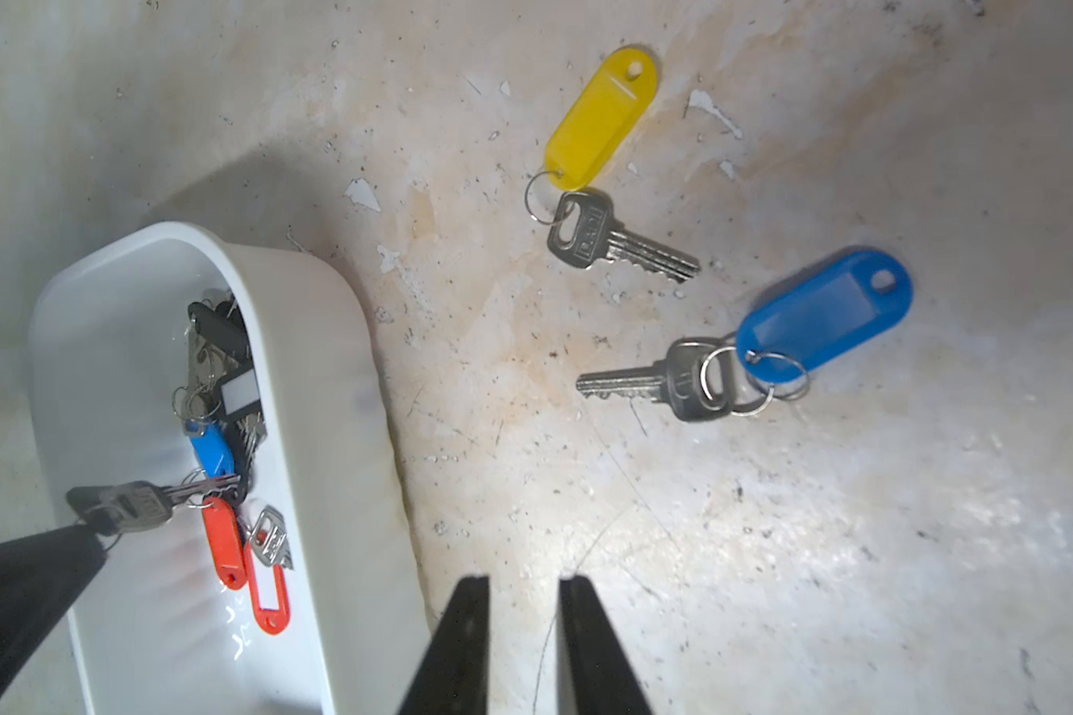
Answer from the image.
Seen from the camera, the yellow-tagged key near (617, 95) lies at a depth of 172 millimetres.
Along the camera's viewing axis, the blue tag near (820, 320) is 149 millimetres out.
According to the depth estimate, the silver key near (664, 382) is 173 millimetres from the camera.
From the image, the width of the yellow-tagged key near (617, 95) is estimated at 20 millimetres.
